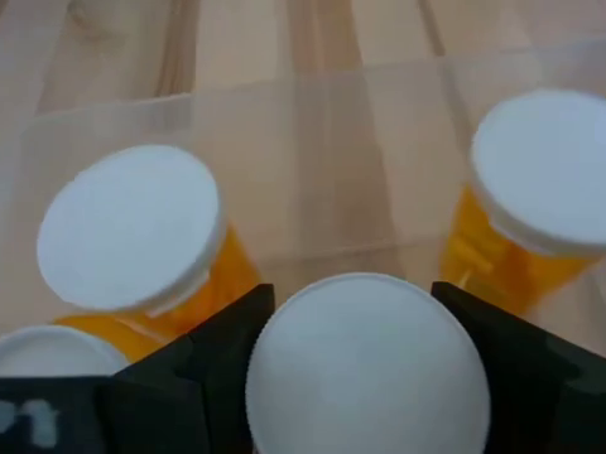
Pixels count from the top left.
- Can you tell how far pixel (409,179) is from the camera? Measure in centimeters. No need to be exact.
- 18 cm
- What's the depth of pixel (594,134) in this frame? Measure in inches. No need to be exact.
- 3 in
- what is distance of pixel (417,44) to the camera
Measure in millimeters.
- 216 mm
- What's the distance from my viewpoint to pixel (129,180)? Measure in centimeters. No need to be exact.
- 10 cm
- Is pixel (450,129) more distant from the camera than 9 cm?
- yes
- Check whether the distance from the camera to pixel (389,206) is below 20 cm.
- yes
